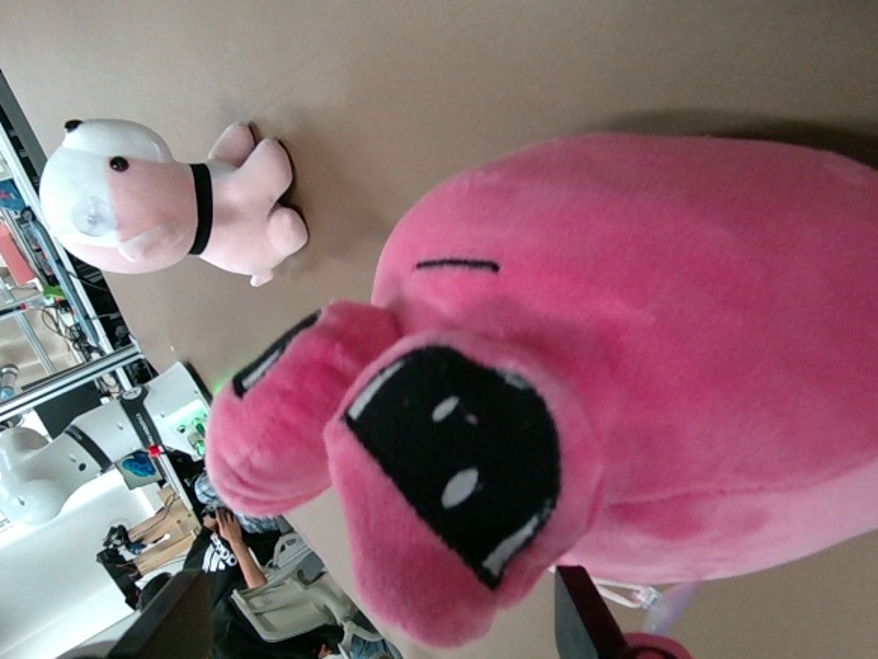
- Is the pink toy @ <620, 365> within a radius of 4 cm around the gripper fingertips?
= No
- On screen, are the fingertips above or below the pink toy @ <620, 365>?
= Below
